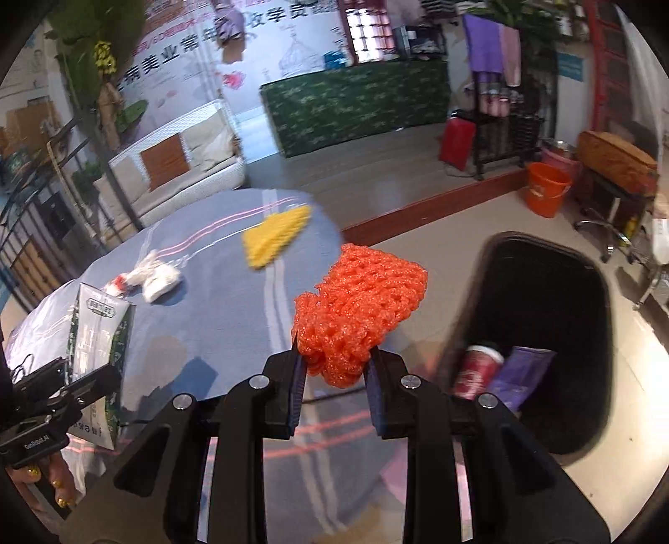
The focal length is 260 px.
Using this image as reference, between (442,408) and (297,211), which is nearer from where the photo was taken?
(442,408)

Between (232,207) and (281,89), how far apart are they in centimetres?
194.0

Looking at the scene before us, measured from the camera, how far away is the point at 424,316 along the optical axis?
0.92 m

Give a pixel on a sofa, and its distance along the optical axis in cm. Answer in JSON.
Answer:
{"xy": [202, 180], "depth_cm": 125.5}

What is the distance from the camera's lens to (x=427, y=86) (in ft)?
6.54

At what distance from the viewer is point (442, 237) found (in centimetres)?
120.5

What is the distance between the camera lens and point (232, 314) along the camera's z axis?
24.5cm

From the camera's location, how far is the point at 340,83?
5.986 feet

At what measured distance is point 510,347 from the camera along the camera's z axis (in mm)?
397

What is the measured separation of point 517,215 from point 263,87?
212.7 cm

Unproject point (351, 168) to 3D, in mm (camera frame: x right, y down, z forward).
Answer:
(100, -712, 1681)

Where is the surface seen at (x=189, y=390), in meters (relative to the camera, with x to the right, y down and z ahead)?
(-0.131, 0.106, 0.184)

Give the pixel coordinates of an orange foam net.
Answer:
(360, 310)

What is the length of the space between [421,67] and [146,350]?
2.87 metres

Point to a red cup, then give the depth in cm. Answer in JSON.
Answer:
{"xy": [477, 368], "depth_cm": 39.4}

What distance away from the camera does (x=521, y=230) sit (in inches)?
44.06

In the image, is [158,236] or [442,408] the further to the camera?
[158,236]

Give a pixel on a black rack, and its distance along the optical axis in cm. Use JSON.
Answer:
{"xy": [502, 130], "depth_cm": 121.9}

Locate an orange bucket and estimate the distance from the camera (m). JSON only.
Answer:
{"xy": [546, 195], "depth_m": 1.059}

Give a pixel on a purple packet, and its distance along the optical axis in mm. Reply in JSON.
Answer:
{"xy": [519, 373], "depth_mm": 335}

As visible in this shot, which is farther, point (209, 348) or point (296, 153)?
point (296, 153)

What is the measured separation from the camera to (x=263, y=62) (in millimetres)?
1805

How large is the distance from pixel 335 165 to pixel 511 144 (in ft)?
4.25
